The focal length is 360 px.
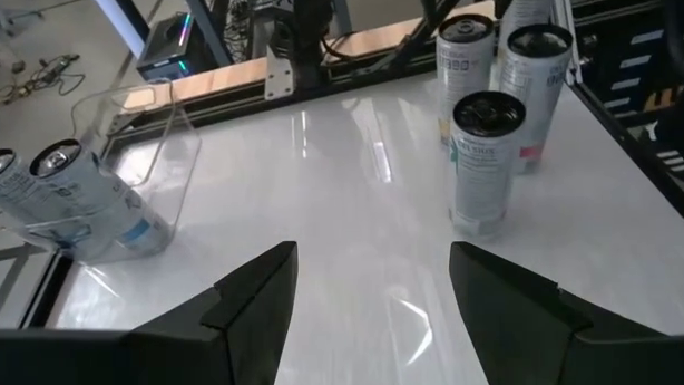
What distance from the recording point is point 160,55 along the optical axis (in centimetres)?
169.6

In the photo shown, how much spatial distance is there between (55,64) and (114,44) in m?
0.578

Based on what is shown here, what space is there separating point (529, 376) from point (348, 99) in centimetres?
56.1

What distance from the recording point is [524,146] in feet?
1.272

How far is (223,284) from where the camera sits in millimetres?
76

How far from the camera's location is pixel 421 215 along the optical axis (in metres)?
0.425

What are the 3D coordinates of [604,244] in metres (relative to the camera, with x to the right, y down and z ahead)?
(0.264, 0.053, 0.355)

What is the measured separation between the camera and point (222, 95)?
66.3cm

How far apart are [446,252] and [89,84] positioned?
11.810 feet

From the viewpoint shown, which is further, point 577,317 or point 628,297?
point 628,297

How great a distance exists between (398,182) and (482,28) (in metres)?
0.197

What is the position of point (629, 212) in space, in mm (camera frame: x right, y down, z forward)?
(302, 21, 370)

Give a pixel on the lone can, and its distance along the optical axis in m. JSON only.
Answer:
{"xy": [485, 160], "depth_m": 0.286}

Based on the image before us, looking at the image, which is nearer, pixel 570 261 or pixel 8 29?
pixel 570 261

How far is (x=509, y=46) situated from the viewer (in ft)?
1.083

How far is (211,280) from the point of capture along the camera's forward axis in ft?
1.424

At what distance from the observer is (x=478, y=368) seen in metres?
0.314

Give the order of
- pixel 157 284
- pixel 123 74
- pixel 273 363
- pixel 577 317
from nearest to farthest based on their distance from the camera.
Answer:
pixel 577 317 → pixel 273 363 → pixel 157 284 → pixel 123 74
